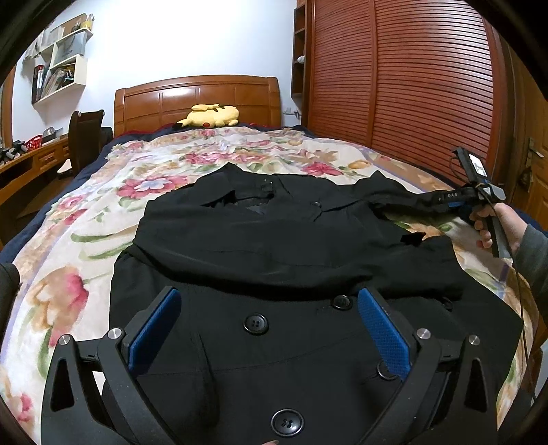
### What's the spatial distance between the point at (344, 183) and the point at (219, 82) in metres?
approximately 1.485 m

### How much larger is the depth of the point at (349, 71) than that of the point at (149, 382) in metres?
approximately 0.804 m

### I'm wondering how far the point at (349, 71) is from the point at (319, 74). Measure in metres.
approximately 0.348 m

### From where this photo was taken, how far away is the point at (219, 82) in metres?
approximately 1.375 m

### Measured from the camera, is the point at (215, 357) farther than the point at (277, 88)? Yes or no?
no

### Give the depth of the point at (319, 74) relative to the camera. Measure in metres.
approximately 1.191 m

### I want to know how far the point at (344, 183) is from the camera. Measure in metres.
approximately 0.524 m

### Let me check the distance from the point at (277, 88) to the point at (215, 357). Measure in metres.
approximately 1.969 m

